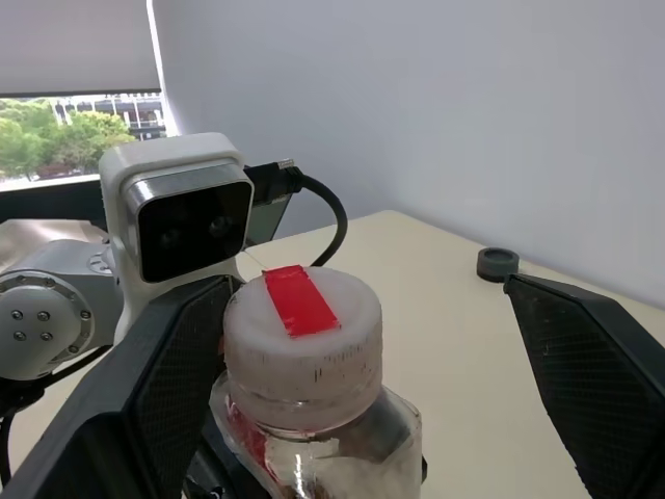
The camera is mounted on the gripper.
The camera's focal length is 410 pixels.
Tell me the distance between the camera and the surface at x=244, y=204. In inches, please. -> 5.5 inches
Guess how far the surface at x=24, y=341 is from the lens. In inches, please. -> 8.0 inches
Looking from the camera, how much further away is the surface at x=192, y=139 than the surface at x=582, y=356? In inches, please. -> 2.6 inches
